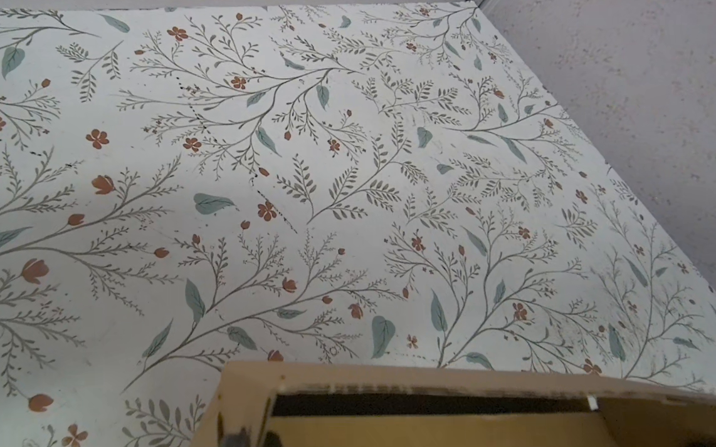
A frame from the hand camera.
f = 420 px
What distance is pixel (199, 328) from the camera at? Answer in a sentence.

Pixel (199, 328) has a depth from the camera of 256 mm.

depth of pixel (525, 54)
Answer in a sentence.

Measured from the camera, pixel (525, 54) is 725 mm away.

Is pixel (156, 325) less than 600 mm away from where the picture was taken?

Yes

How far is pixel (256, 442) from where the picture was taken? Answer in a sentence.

The camera's distance to pixel (256, 442) comes out to 83 mm.

